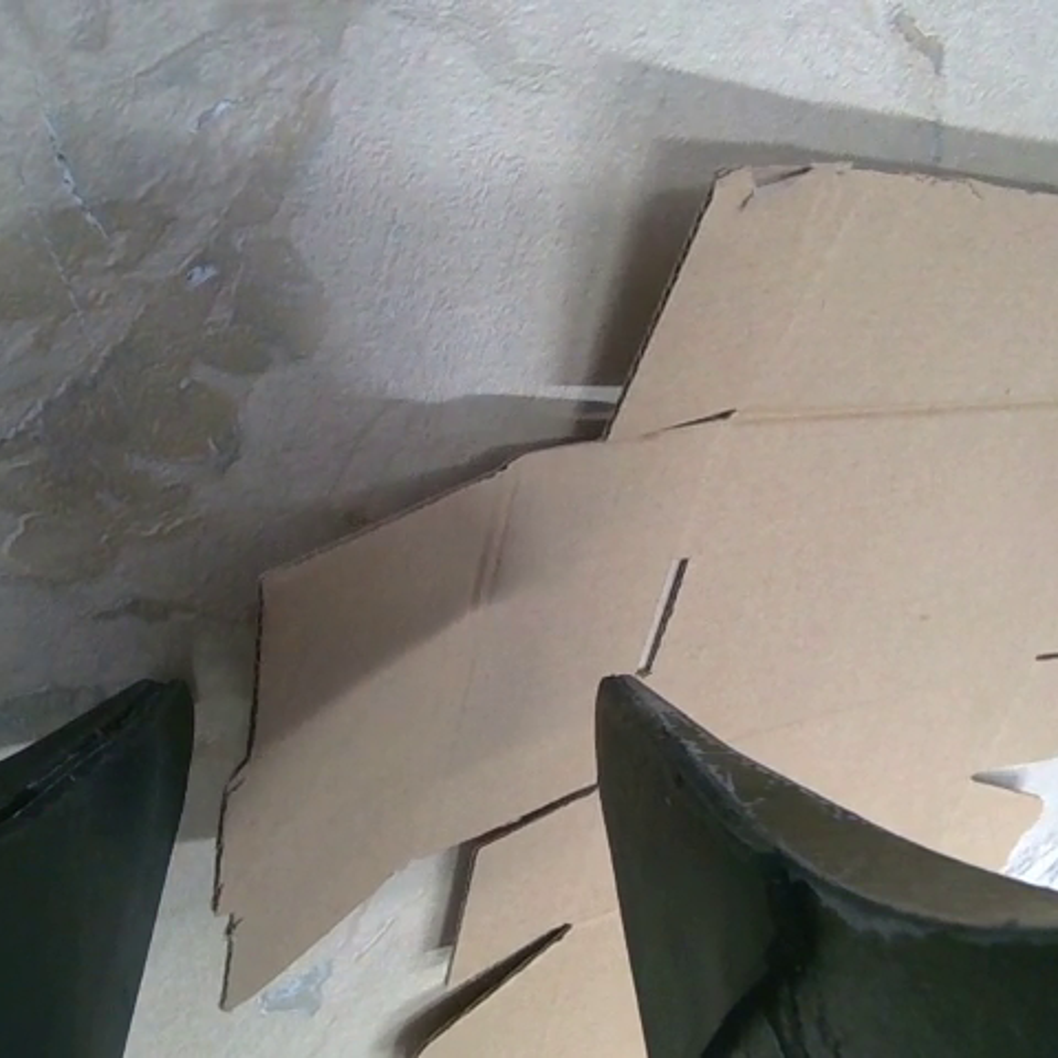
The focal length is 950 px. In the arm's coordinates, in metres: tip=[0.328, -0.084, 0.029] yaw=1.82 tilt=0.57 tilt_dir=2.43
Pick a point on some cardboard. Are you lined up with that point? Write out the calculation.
Cardboard: at (940, 512)
Going straight down, the gripper lands at: (350, 649)
Gap right in the picture: about 0.150 m
Gap up in the picture: about -0.008 m (measured in the arm's xy plane; from this camera angle, the point appears above the landing spot)
Picture right, in the arm's axes = (cos(yaw), sin(yaw)) = (cos(1.82), sin(1.82)) = (-0.247, 0.969)
Picture up, in the arm's axes = (-sin(yaw), cos(yaw)) = (-0.969, -0.247)
Move = gap right * picture right + gap up * picture up = 0.150 * (-0.247, 0.969) + (-0.008) * (-0.969, -0.247) = (-0.029, 0.147) m
Target = tip + move = (0.328, -0.084) + (-0.029, 0.147) = (0.299, 0.063) m
Length of the move = sqrt((-0.029)^2 + 0.147^2) = 0.150 m
Lined up (within 0.02 m)? 0.150 >= 0.02, so no
